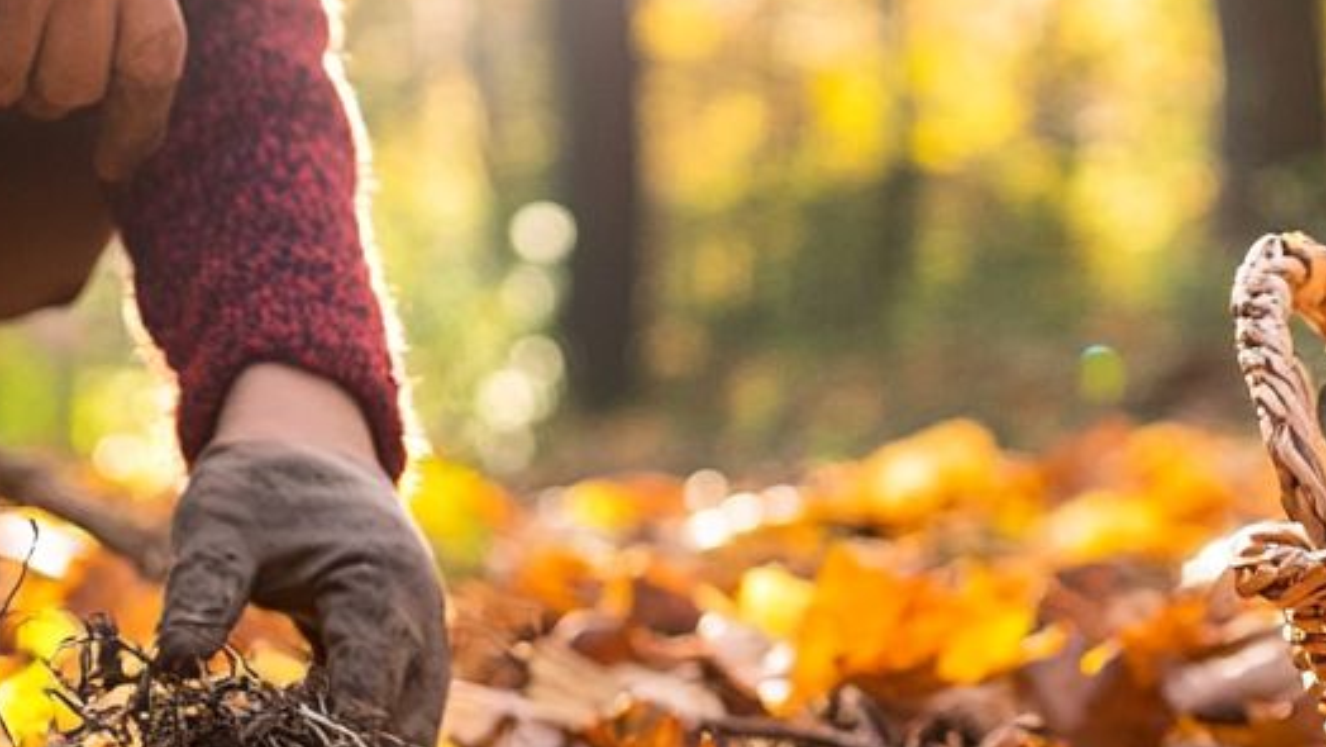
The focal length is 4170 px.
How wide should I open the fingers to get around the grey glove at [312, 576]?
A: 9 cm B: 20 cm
A: 9 cm
